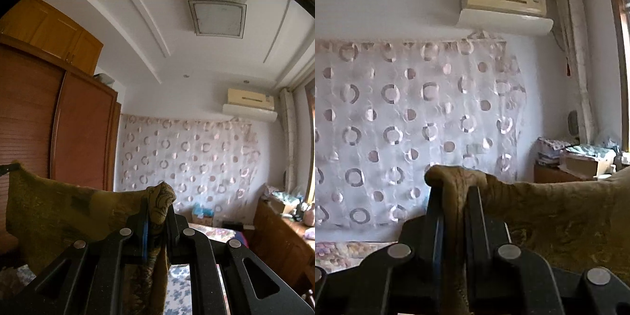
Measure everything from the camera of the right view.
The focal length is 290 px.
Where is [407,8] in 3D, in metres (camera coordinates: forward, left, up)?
(1.976, 0.498, 1.142)

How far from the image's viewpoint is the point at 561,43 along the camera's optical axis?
2446 millimetres

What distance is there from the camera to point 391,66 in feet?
6.517

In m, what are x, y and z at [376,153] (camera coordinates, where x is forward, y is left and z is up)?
(2.040, 0.699, 0.023)

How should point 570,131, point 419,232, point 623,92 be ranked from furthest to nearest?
point 570,131 → point 623,92 → point 419,232

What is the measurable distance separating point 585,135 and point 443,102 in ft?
3.969

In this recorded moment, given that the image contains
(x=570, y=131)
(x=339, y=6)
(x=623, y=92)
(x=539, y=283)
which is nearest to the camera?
(x=539, y=283)

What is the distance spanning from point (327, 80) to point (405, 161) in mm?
838

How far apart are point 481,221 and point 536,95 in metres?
2.523

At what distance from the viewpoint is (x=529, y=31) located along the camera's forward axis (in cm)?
230.6

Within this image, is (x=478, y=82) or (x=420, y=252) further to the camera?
(x=478, y=82)

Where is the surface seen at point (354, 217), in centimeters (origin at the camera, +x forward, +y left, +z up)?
(203.2, 87.9, -46.9)

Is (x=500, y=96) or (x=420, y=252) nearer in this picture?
(x=420, y=252)

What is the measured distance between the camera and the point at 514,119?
2407 mm

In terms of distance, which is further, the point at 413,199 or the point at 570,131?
the point at 570,131

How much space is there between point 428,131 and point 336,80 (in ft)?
2.589

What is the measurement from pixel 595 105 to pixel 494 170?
104.1cm

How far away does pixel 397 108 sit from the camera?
2.049 metres

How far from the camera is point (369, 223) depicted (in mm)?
2074

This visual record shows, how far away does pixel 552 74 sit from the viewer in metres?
2.526

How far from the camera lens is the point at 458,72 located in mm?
2179

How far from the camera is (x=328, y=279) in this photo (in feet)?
0.224

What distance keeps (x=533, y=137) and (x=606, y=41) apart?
1056mm
